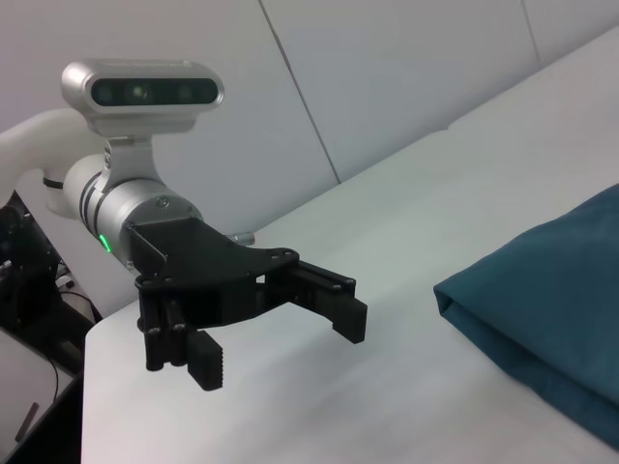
The estimated depth of pixel <397, 202> from the camera is 0.74 m.
As for pixel <343, 100> and pixel <142, 153>, the farther away is pixel <343, 100>.
Pixel <551, 196> lies at roughly 0.58 m from the camera.
